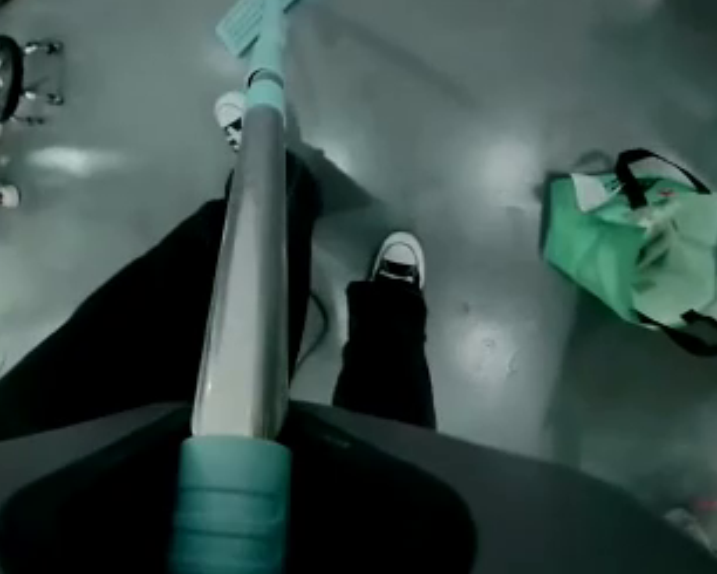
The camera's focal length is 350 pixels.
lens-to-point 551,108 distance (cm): 64.3
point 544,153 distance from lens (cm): 67.6
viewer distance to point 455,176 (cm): 72.9
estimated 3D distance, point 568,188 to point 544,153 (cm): 9.9
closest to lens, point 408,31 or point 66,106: point 408,31
